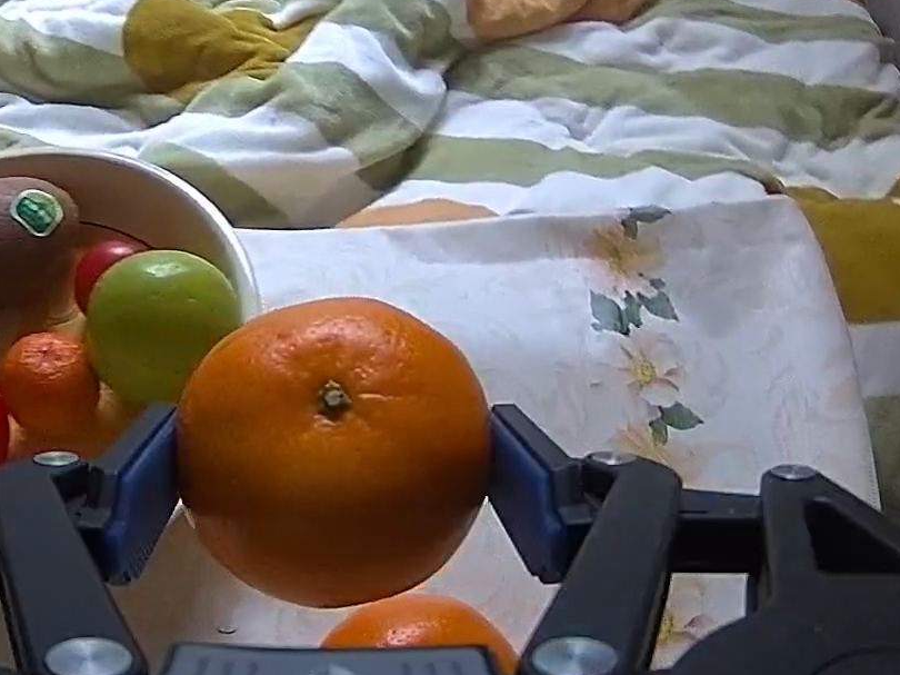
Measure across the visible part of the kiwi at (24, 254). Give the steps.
Real size ≈ 4.9 cm
Edge pixels: (15, 177), (30, 303)
Size in pixels = √((30 − 15)² + (303 − 177)²) = 127 px
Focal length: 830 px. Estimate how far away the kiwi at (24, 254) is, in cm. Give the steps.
Distance = focal length × real size ÷ size in pixels = 830 × 4.9 ÷ 127 = 32.0 cm
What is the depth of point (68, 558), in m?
0.074
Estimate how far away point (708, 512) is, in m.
0.087
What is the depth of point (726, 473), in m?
0.255
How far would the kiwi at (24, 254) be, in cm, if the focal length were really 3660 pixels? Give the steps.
Distance = focal length × real size ÷ size in pixels = 3660 × 4.9 ÷ 127 = 141.2 cm
